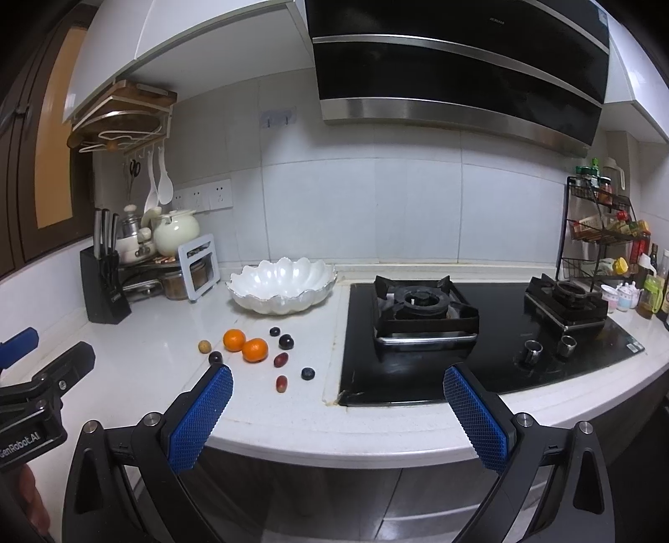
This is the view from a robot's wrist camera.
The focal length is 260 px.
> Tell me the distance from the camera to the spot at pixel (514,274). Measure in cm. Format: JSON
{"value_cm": 72.2}
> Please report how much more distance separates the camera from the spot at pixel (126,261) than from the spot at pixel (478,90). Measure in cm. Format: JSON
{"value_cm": 18.8}
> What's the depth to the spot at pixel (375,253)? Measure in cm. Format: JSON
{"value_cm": 76.6}
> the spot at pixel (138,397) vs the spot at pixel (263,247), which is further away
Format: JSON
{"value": "spot at pixel (263,247)"}
